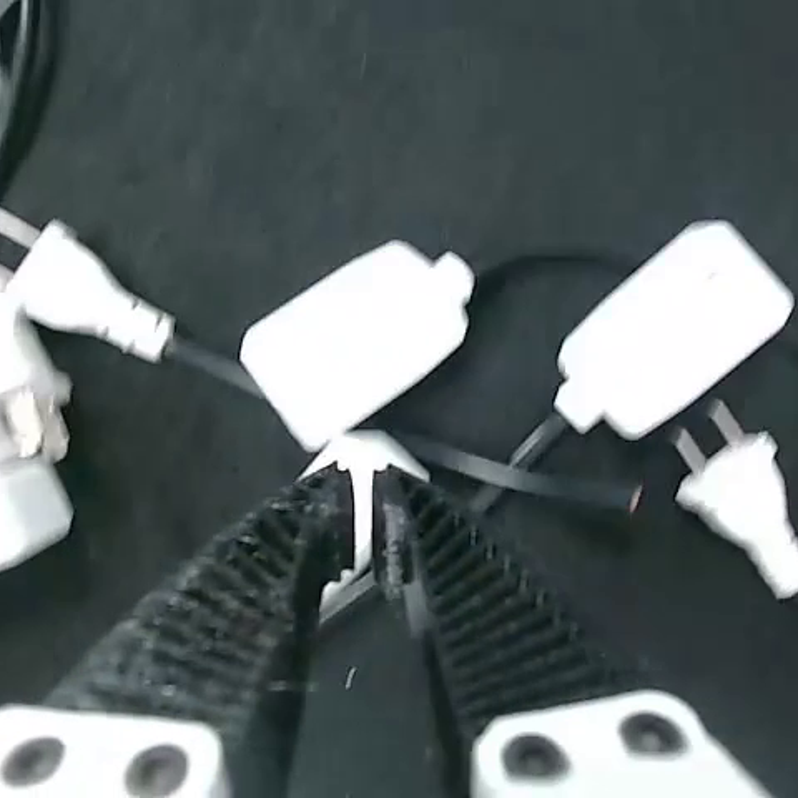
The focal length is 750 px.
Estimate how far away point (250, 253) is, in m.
0.201
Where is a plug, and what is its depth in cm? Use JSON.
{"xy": [743, 494], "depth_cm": 19.0}
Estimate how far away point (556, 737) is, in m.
0.075
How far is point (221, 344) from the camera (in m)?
0.201
